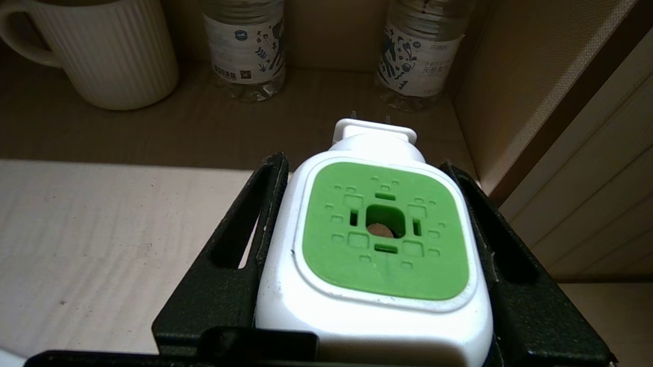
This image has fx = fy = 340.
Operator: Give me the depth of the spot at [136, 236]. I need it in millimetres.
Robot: Estimated at 254 millimetres.
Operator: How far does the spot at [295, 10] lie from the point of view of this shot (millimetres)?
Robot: 343 millimetres or so.
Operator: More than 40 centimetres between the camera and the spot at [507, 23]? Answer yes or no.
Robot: no
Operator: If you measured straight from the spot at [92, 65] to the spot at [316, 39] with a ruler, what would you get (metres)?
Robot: Around 0.209 metres.
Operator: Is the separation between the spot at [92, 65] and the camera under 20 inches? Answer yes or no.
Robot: yes
